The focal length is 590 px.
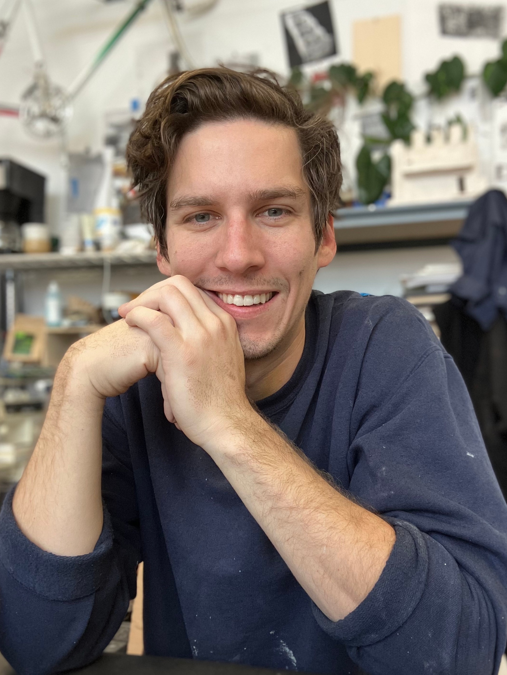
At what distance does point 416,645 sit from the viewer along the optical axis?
1.87 ft

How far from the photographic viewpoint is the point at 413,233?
2.10 meters

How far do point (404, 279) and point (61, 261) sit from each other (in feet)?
4.27

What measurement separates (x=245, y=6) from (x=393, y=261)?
1.25 metres

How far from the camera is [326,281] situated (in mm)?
2278

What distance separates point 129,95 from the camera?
2.59 meters

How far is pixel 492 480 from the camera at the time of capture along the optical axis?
68 cm

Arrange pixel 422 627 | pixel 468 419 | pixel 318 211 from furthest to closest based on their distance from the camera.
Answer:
pixel 318 211 > pixel 468 419 > pixel 422 627

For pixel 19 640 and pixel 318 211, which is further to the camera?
pixel 318 211

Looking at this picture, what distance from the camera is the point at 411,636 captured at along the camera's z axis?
0.57 metres

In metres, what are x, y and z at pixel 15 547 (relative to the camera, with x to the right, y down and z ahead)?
(-0.27, 0.24, 0.68)

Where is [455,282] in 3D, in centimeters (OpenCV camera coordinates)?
(57, -16, 166)

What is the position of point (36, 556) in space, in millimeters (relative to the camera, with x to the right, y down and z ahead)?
(-245, 247, 664)

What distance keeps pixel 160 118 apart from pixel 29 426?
1613 millimetres

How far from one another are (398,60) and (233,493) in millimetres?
1982

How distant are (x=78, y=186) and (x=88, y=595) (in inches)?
84.3

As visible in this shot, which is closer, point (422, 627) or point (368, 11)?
point (422, 627)

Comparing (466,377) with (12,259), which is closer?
(466,377)

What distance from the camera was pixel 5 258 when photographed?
2.26 metres

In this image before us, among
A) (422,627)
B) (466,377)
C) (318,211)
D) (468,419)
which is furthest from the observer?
(466,377)

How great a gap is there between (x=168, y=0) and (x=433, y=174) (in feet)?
4.33

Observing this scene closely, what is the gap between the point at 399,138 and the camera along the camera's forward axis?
6.74 feet

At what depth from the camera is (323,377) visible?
850mm
